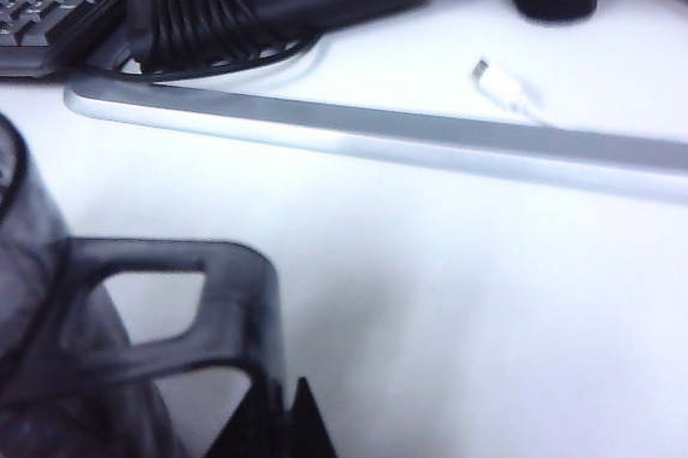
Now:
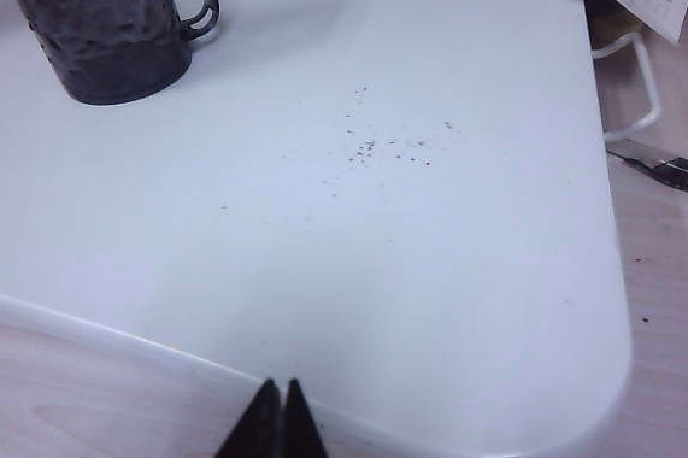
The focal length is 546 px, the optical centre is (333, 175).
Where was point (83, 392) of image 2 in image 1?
out of view
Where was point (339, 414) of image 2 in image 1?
out of view
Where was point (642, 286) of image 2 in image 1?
out of view
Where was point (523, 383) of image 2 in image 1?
out of view
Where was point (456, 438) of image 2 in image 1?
out of view
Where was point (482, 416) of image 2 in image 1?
out of view
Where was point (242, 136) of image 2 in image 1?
out of view
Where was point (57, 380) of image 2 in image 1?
out of view
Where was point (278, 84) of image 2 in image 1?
out of view
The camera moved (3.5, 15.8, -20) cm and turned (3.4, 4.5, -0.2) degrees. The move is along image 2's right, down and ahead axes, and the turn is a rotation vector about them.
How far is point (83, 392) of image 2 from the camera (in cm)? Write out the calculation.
Same point in image 1: out of view, so can't triangulate
Depth by eye ≈ 18.3 cm
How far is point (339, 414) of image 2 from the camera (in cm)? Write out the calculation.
Same point in image 1: out of view, so can't triangulate
Depth by eye ≈ 15.3 cm
